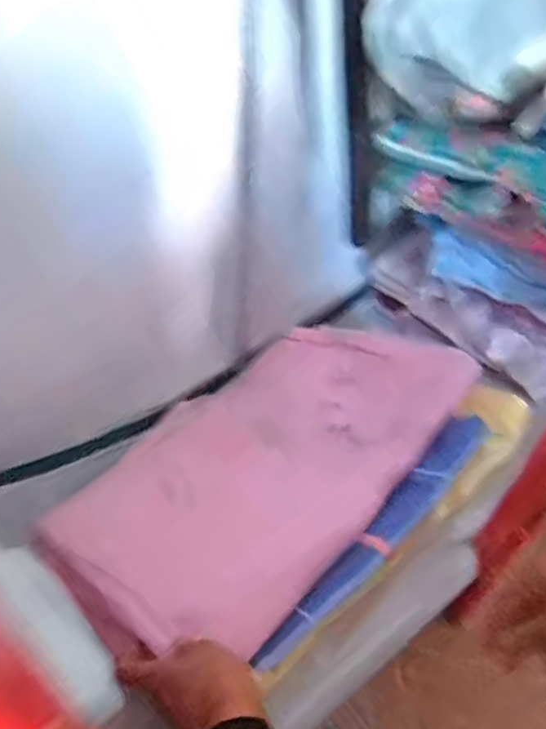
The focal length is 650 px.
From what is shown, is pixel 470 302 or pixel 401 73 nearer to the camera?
pixel 401 73

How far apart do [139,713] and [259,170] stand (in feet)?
1.836

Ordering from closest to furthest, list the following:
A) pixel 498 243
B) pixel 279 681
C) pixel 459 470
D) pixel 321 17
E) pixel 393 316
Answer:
pixel 279 681, pixel 321 17, pixel 459 470, pixel 498 243, pixel 393 316

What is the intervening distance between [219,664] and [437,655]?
35.0cm

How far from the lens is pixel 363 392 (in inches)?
30.68

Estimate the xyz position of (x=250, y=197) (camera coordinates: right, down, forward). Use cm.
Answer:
(-2.6, -17.2, 75.5)

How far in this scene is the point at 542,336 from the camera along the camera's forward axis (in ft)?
2.737

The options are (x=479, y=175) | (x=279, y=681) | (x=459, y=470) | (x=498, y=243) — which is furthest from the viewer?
(x=498, y=243)

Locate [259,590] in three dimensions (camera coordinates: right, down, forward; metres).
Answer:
(-0.012, 0.214, 0.586)

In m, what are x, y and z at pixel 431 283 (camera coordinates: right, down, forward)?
(0.215, -0.102, 0.934)

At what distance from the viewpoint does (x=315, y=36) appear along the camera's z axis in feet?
2.003

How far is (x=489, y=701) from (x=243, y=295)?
1.798 feet

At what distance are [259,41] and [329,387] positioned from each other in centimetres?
34.9

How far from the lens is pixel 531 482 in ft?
1.716

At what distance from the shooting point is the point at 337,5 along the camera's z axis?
1.907 feet

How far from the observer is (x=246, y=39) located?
0.659m

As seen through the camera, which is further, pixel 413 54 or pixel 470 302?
pixel 470 302

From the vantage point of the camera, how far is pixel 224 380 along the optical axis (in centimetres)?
82.9

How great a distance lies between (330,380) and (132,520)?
12.11 inches

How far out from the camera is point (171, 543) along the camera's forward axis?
596 millimetres

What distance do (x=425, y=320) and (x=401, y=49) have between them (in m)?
0.324

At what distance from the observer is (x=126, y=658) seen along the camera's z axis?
53.2 cm

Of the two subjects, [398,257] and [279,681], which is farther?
[398,257]
